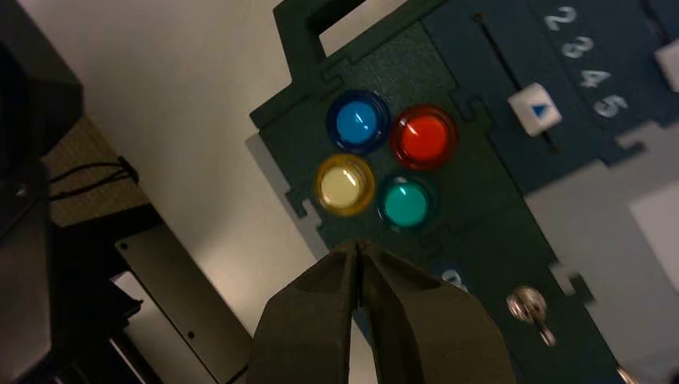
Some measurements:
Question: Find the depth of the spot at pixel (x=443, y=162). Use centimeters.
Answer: About 16.7 cm.

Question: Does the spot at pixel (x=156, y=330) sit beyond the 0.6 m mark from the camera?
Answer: No.

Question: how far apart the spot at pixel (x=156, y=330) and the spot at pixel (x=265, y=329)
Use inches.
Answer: About 16.2 in.

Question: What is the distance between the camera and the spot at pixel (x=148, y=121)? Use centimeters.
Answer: About 29.7 cm.

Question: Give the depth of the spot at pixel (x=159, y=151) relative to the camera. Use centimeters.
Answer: About 30.0 cm.

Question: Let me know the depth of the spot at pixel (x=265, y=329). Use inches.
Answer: About 2.4 in.

